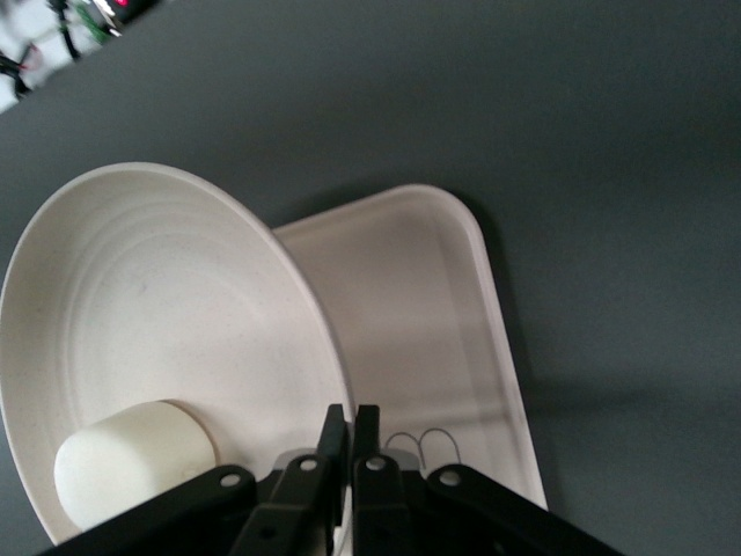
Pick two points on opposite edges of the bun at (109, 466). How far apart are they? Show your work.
True size ~ 6.3 cm
Edge pixels: (56, 493), (199, 423)
Size in pixels = sqrt((199 - 56)**2 + (493 - 423)**2) = 159 px
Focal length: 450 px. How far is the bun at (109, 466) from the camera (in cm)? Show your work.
Distance from the camera = focal length * true size / size in pixels = 450 * 6.3 / 159 = 17.8 cm
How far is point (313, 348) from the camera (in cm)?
16.9
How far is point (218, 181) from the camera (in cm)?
28.2
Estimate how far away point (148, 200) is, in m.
0.165
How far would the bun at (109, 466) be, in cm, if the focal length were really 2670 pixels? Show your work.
Distance from the camera = focal length * true size / size in pixels = 2670 * 6.3 / 159 = 105.8 cm
